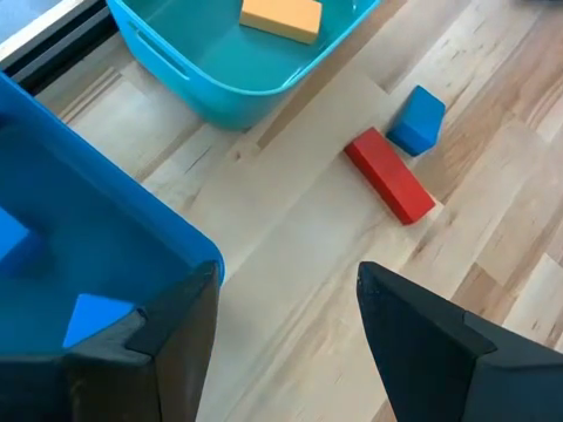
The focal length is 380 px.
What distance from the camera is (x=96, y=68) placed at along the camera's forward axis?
0.265m

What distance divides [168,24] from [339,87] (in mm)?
141

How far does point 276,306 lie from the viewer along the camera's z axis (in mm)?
255

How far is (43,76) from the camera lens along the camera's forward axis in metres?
0.247

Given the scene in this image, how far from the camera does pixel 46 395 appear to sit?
1.32 inches

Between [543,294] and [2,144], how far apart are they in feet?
1.335

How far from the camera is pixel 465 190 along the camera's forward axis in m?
0.312

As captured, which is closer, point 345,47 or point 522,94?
point 345,47

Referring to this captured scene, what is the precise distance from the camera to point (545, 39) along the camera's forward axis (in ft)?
1.221

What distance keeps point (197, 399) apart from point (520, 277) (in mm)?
304

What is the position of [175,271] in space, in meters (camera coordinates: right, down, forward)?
(-0.070, 0.040, 0.245)

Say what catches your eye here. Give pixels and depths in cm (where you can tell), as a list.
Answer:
- red bar (389,176): 28.3 cm
- orange block (282,16)

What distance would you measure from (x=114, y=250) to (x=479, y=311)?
26.5 centimetres

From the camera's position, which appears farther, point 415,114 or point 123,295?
point 415,114

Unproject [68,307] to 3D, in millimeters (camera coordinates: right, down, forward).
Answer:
(-131, 60, 225)

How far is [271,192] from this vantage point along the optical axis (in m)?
0.273

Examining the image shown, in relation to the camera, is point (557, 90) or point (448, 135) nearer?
point (448, 135)

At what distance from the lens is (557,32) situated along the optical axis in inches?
14.87
